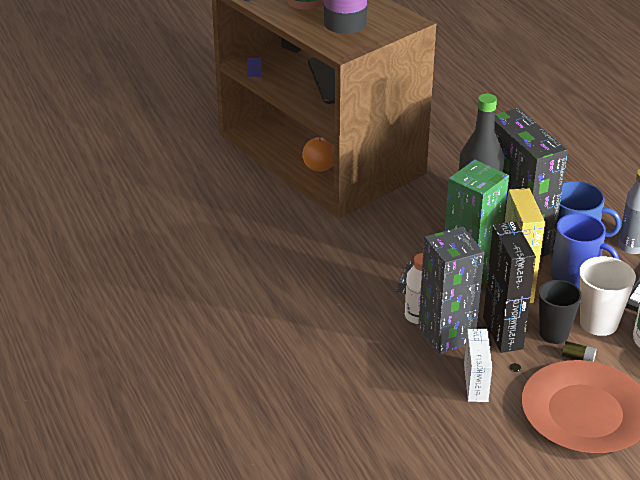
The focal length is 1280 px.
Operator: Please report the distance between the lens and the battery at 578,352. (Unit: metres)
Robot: It's roughly 2.05m from the lens.
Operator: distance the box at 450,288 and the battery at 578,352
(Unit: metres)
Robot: 0.24m or so.
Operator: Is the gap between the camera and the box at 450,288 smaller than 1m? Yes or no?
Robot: no
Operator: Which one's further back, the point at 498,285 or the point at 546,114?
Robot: Probably the point at 546,114.
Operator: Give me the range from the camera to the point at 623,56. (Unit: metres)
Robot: The camera is 2.83m from the point at 623,56.
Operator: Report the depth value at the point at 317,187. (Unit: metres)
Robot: It's 2.42m away.
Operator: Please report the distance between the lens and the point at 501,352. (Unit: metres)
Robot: It's about 2.08m away.
